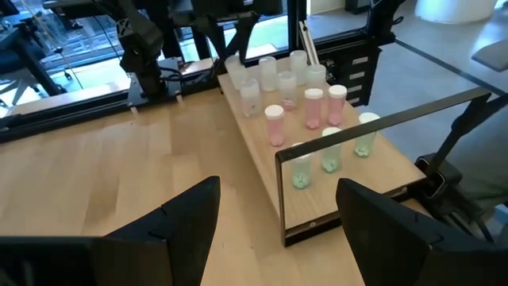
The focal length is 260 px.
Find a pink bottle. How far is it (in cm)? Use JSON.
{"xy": [313, 92], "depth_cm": 38.2}
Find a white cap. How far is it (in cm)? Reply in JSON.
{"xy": [337, 90], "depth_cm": 38.2}
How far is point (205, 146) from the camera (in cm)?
48.9
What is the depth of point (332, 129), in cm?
32.4
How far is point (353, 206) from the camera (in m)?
0.090
